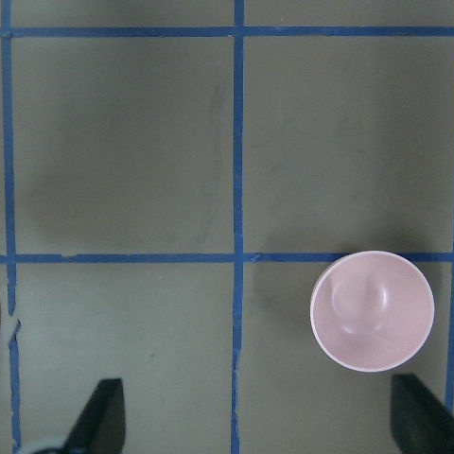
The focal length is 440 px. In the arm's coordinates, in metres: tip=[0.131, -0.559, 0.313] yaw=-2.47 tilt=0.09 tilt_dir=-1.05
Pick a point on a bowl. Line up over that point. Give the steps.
Bowl: at (372, 310)
Going straight down, the gripper lands at: (233, 277)
Offset right in the image ~ 0.148 m
Offset up in the image ~ -0.039 m
Image right, in the arm's axes = (cos(yaw), sin(yaw)) = (cos(-2.47), sin(-2.47)) = (-0.783, -0.622)
Image up, in the arm's axes = (-sin(yaw), cos(yaw)) = (0.622, -0.783)
Move = offset right * image right + offset up * image up = 0.148 * (-0.783, -0.622) + (-0.039) * (0.622, -0.783) = (-0.140, -0.062) m
Target = tip + move = (0.131, -0.559) + (-0.140, -0.062) = (-0.009, -0.621) m
Distance to move = sqrt((-0.140)**2 + (-0.062)**2) = 0.153 m
Already lined up (within 0.02 m)? 0.153 >= 0.02, so no
